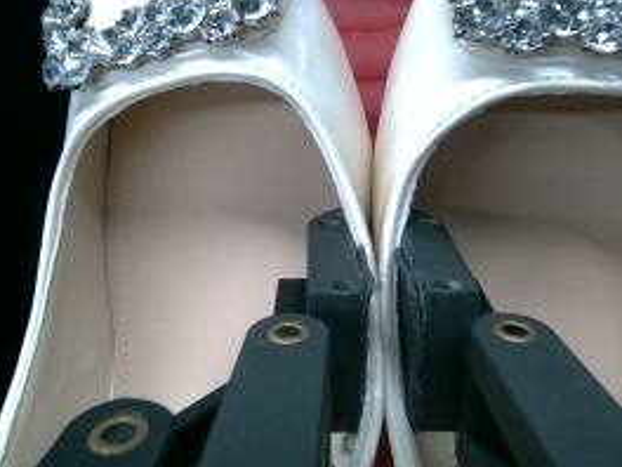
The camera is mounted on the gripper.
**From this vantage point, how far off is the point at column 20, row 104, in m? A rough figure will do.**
Around 1.16 m

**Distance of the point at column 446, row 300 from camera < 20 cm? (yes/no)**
Yes

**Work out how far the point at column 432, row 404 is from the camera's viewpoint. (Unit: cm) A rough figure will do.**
Around 8 cm

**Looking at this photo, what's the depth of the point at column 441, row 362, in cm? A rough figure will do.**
Around 7 cm

